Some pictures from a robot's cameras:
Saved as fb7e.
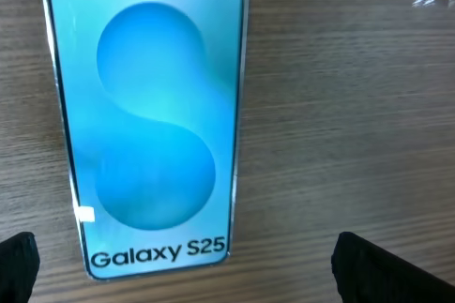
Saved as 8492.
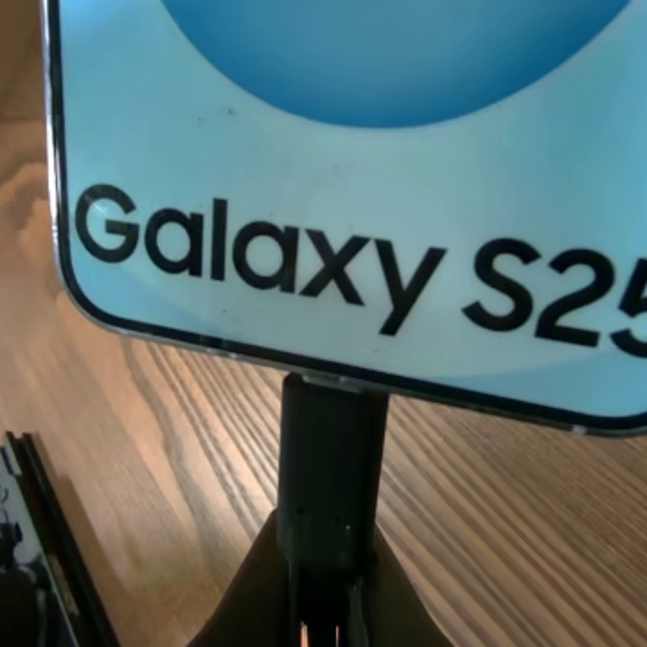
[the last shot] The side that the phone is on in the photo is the right.
